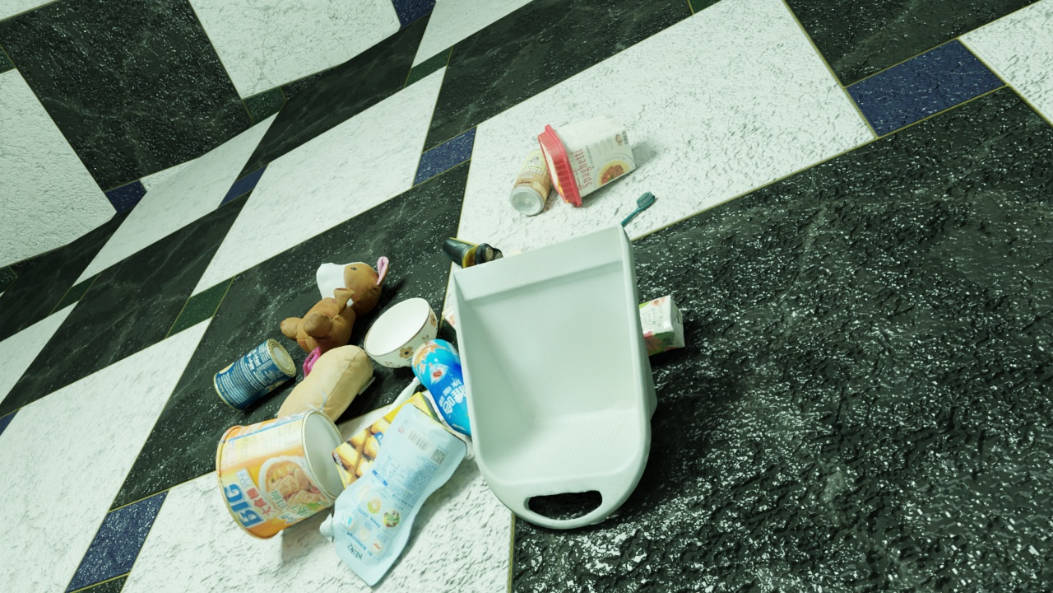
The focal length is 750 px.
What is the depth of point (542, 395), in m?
0.706
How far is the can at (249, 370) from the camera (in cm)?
126.0
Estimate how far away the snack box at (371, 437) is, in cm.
93.7
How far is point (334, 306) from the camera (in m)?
1.198
